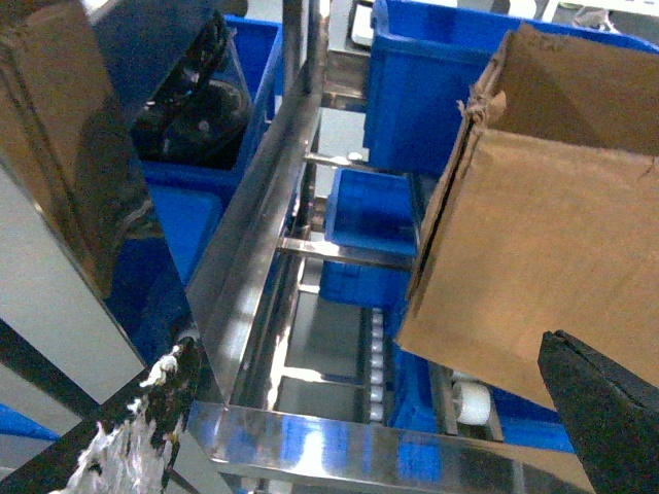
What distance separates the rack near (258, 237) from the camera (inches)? Close to 19in.
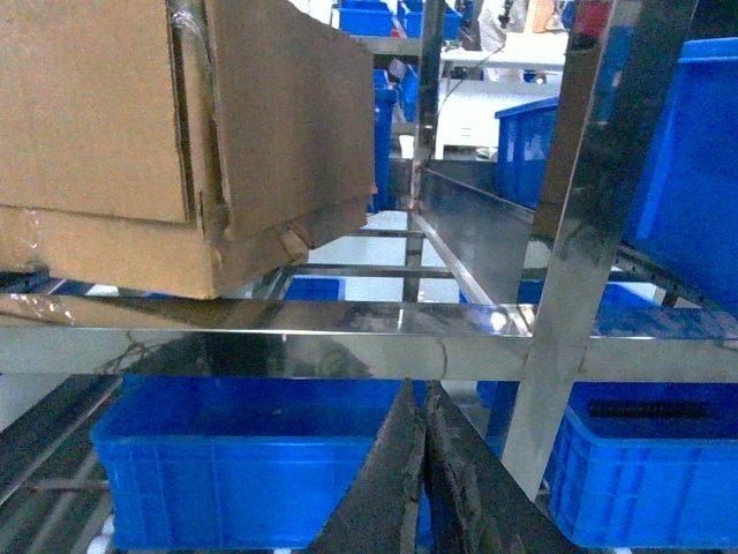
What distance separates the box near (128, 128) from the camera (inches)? Close to 10in.
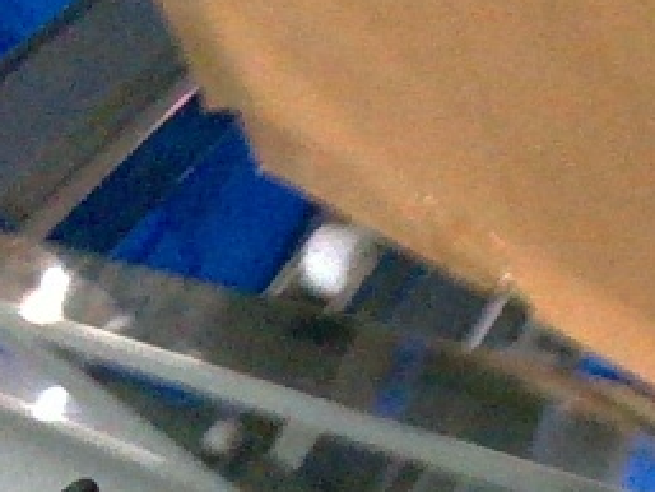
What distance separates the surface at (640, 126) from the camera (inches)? Close to 8in.
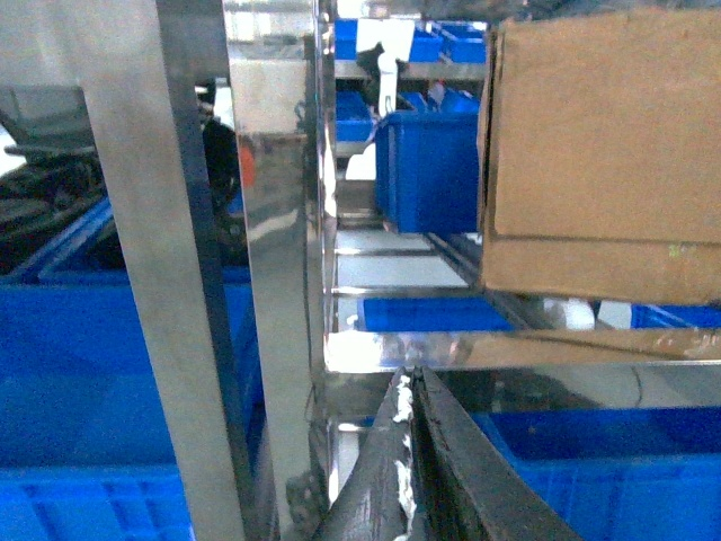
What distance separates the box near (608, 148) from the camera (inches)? Close to 13in.
